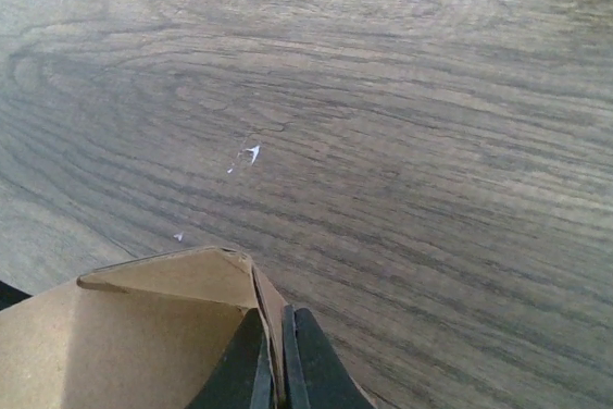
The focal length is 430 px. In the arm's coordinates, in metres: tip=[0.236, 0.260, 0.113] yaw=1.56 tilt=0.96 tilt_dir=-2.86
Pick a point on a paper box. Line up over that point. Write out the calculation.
Paper box: at (97, 360)
Where the gripper would land: (277, 334)
Offset right in the image ≈ -0.028 m
Offset up in the image ≈ -0.006 m
Image right, in the arm's axes = (cos(yaw), sin(yaw)) = (cos(1.56), sin(1.56)) = (0.011, 1.000)
Image up, in the arm's axes = (-sin(yaw), cos(yaw)) = (-1.000, 0.011)
Move = offset right · image right + offset up · image up = -0.028 · (0.011, 1.000) + (-0.006) · (-1.000, 0.011) = (0.006, -0.028) m
New position = tip + move = (0.236, 0.260) + (0.006, -0.028) = (0.242, 0.232) m
Length of the move = √(0.006² + (-0.028)²) = 0.029 m
Lined up before moving (within 0.02 m)? 0.029 ≥ 0.02, so no
